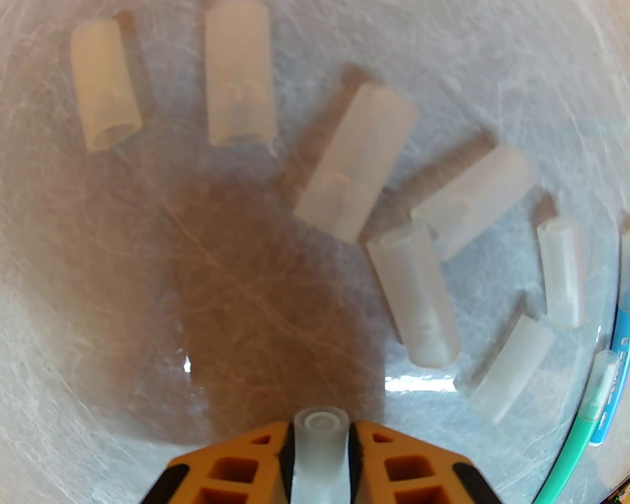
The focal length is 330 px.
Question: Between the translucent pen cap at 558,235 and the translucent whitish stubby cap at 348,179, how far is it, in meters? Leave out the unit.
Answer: 0.072

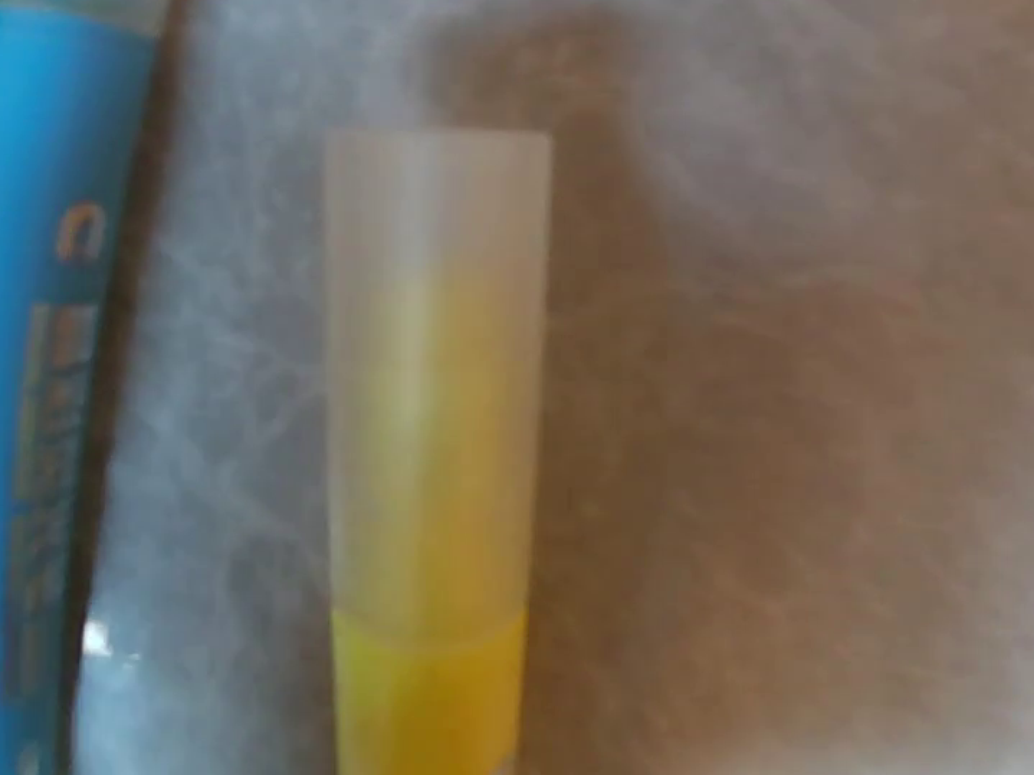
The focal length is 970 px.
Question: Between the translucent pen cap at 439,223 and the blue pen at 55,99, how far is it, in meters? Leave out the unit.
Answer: 0.034

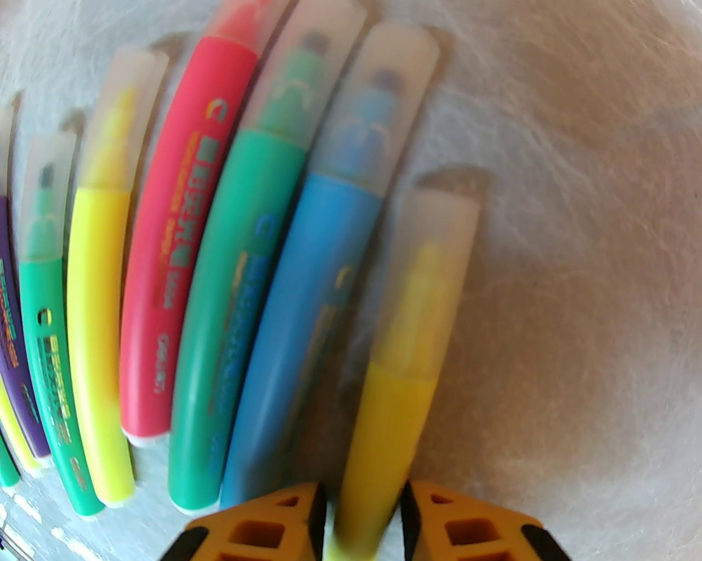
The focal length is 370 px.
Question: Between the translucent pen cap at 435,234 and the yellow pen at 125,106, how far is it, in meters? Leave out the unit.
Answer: 0.085

